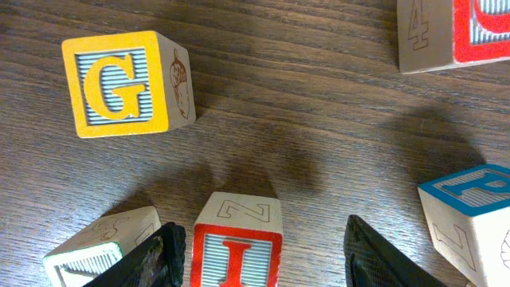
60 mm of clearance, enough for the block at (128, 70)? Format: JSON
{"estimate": true}
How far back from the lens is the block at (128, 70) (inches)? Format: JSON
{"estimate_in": 3.1}
